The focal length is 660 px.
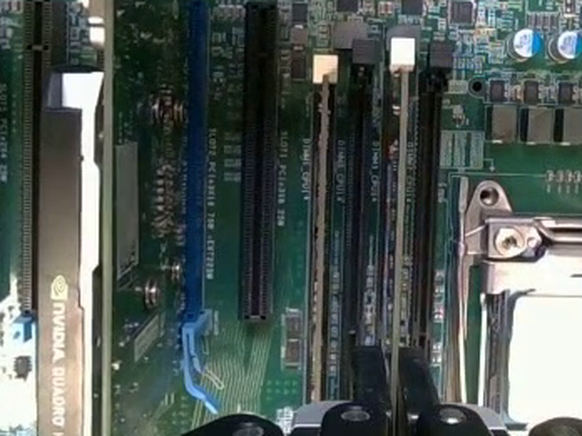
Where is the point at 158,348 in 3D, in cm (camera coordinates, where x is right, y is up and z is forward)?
(-3.1, -3.1, 16.2)

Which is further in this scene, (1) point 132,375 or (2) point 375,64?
(2) point 375,64

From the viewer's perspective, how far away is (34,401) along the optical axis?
20.5 cm

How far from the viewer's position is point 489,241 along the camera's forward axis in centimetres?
18.8

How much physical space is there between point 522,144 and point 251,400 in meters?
0.111

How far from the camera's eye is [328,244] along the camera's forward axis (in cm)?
19.4

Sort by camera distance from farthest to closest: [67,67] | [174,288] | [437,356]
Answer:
[437,356], [174,288], [67,67]

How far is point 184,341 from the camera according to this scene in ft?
0.607

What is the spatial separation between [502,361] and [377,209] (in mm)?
58

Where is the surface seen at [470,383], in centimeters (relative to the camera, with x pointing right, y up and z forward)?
(5.3, -4.9, 19.6)

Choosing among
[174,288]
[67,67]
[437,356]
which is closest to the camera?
[67,67]

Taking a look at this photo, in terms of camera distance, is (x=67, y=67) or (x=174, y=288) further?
(x=174, y=288)

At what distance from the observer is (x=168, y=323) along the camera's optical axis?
0.558ft

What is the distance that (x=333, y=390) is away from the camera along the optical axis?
199mm

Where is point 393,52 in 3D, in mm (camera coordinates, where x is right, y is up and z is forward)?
(27, 44, 170)

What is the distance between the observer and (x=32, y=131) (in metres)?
0.187

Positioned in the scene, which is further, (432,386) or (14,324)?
(14,324)

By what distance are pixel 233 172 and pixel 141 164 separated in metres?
0.054

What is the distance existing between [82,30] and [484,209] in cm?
12.8

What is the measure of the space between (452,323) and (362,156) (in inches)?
2.23

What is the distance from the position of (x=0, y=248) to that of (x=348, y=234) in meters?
0.101

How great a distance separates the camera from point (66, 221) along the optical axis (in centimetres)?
12.7

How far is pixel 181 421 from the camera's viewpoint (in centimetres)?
20.3
